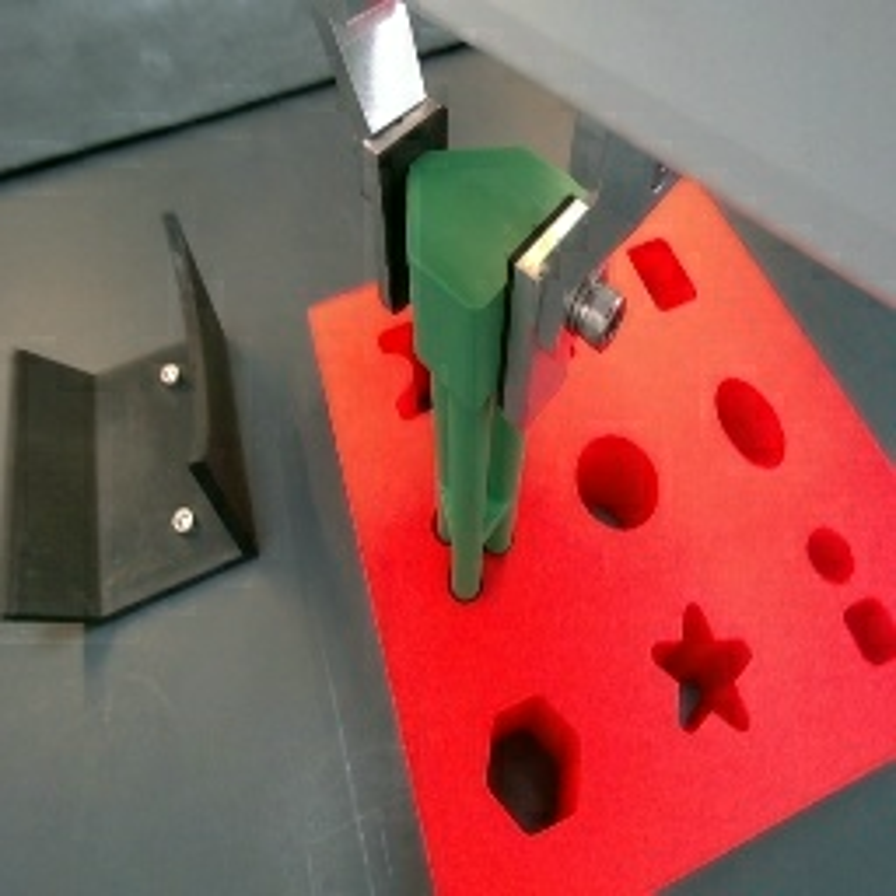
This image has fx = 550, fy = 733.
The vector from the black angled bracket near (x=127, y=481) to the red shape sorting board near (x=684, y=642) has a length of two hundred seventy-eight millimetres.
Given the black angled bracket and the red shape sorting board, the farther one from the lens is the black angled bracket.
